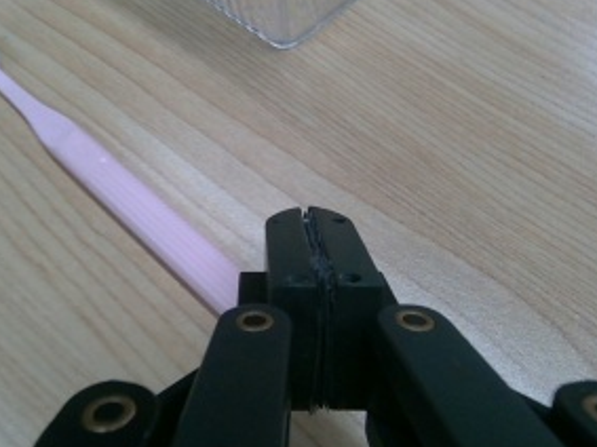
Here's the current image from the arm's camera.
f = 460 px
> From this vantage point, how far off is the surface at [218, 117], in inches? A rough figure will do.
6 in
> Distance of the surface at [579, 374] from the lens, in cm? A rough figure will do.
11 cm
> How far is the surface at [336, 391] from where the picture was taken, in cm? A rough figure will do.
8 cm
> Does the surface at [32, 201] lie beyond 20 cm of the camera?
no
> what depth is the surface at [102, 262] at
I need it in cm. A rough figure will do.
13 cm
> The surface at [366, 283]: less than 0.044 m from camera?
no
